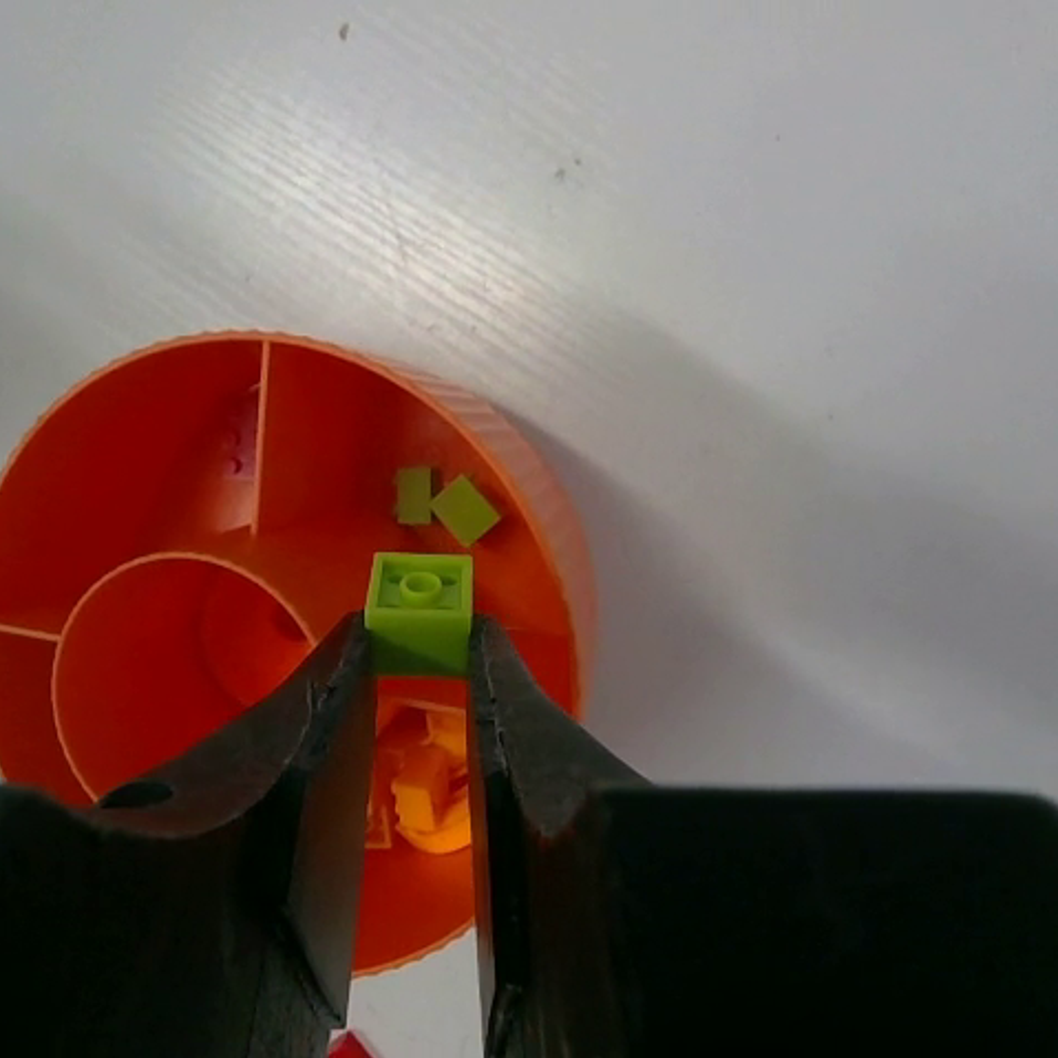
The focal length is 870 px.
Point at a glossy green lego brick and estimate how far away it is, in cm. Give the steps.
Location: (422, 595)
Edges: (365, 614), (471, 614)
Span in the image = 471 - 365 = 106 px
Actual span ≈ 1.6 cm
Distance = focal length * actual span / span in the image = 870 * 1.6 / 106 = 13.1 cm
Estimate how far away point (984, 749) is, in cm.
24.8
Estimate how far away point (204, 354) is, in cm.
19.5
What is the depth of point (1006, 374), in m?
0.235
